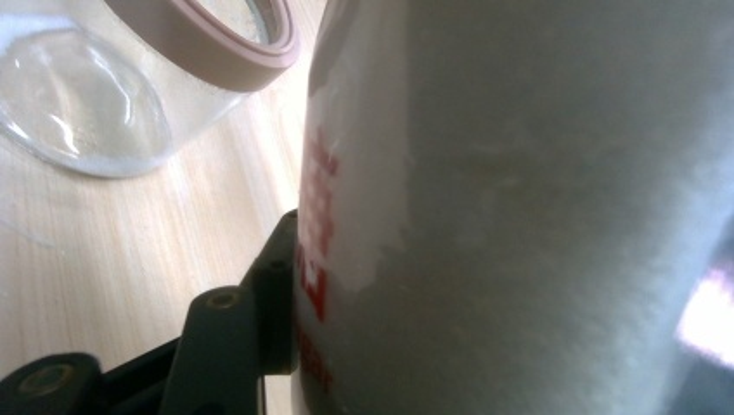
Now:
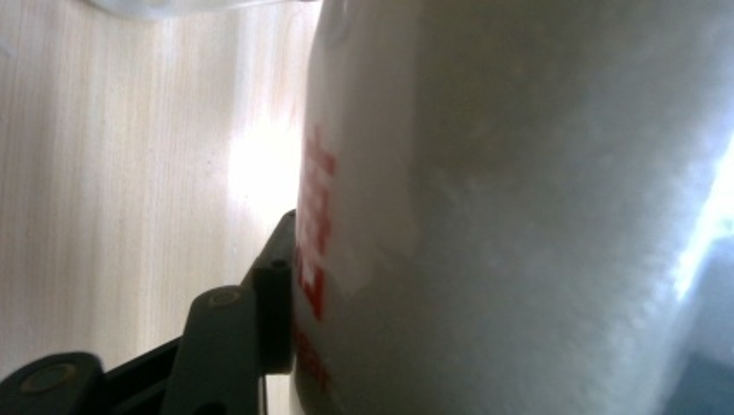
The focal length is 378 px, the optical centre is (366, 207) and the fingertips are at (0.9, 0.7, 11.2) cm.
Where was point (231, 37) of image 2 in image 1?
[230, 151]
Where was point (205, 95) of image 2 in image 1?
[225, 209]
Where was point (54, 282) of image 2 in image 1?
out of view
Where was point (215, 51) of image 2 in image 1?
[221, 168]
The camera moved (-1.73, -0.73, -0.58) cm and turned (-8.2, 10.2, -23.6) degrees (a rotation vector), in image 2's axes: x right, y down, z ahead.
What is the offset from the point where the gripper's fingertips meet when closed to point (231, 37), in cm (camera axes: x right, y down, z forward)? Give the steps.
Match in image 1: (230, 151)
Lens distortion: small
With the camera's turn undone = (230, 151) rotated by (8.2, -10.2, 23.6) degrees = (193, 17)
Shift in x = 193 − 231 = -38 px
Pixels from centre = 193 − 366 = -173 px
Depth = (focal length × move right − pixels from centre × move ahead) / shift = (378 × (-1.73) − (-173) × (-0.58)) / (-38) = (-653.94 − 100.34) / (-38) = -754.28 / (-38) = 19.8 cm
Right of the camera ≈ -7.2 cm
Down from the camera ≈ -9.0 cm
From the fingertips = (right, down, depth) − fingertips = (-7.2, -9.0, 19.8) − (0.9, 0.7, 11.2) = (-8.1, -9.7, 8.6) cm
Is that point where the fingertips would close? no
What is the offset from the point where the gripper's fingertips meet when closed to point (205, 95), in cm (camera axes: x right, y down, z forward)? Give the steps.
Match in image 1: (225, 209)
Lens distortion: small
With the camera's turn undone = (225, 209) rotated by (8.2, -10.2, 23.6) degrees = (164, 76)
Shift in x = 164 − 205 = -41 px
Pixels from centre = 164 − 366 = -202 px
Depth = (focal length × move right − pixels from centre × move ahead) / shift = (378 × (-1.73) − (-202) × (-0.58)) / (-41) = (-653.94 − 117.16) / (-41) = -771.1 / (-41) = 18.8 cm
Right of the camera = (x − centre x) × depth / focal length = (205 − 366) × 18.8 / 378 = -8.0 cm
Down from the camera = (y − centre y) × depth / focal length = (95 − 207) × 18.8 / 378 = -5.6 cm
From the fingertips = (right, down, depth) − fingertips = (-8.0, -5.6, 18.8) − (0.9, 0.7, 11.2) = (-8.9, -6.3, 7.6) cm
Is that point where the fingertips would close? no
